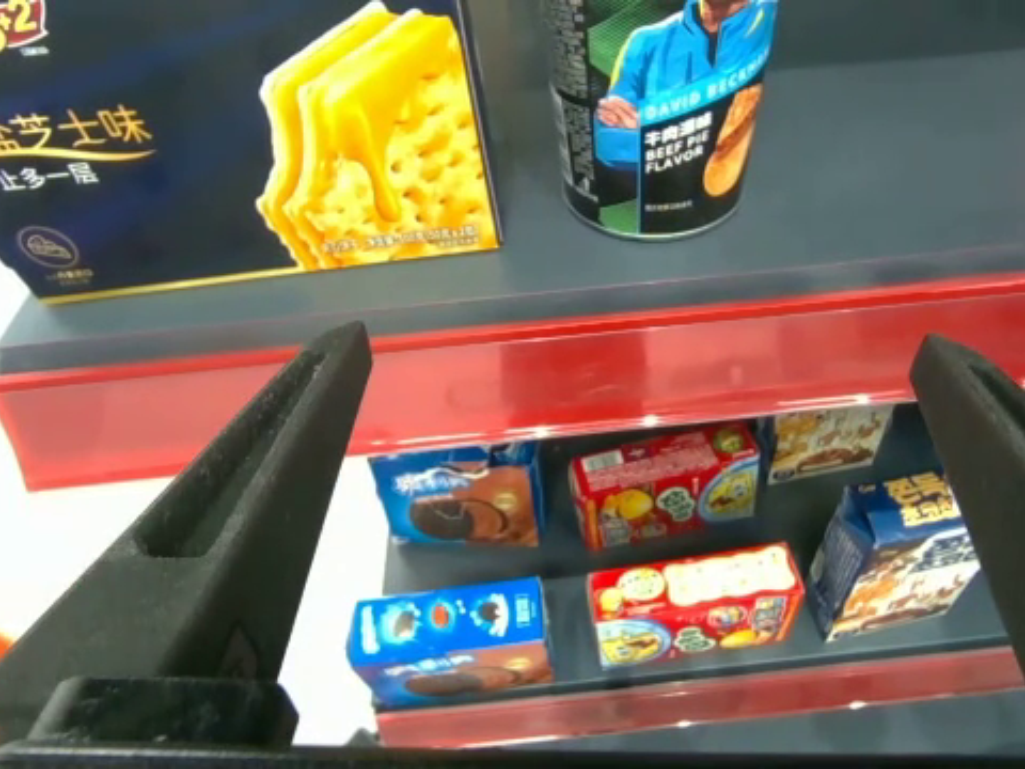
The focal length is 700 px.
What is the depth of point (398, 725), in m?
0.562
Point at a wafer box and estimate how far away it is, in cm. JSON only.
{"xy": [169, 142], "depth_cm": 22.4}
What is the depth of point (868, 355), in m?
0.259
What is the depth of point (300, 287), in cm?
26.4
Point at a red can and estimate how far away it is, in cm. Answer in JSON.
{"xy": [667, 483], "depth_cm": 60.2}
